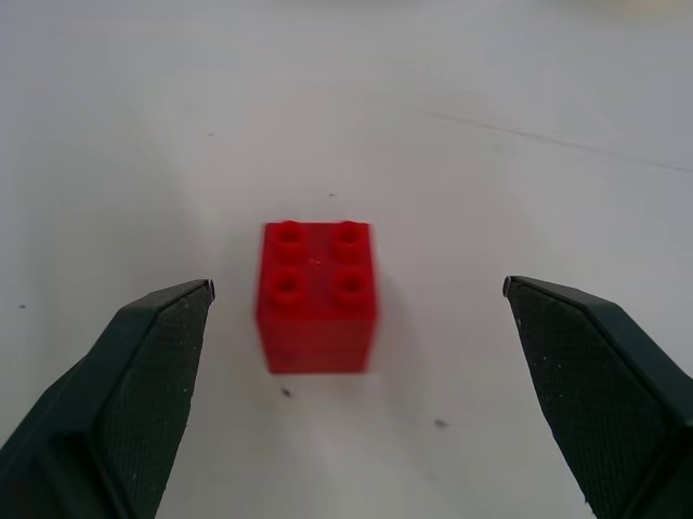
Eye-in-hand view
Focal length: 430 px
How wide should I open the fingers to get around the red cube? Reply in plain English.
Approximately 0.031 m.

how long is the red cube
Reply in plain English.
Maybe 0.047 m.

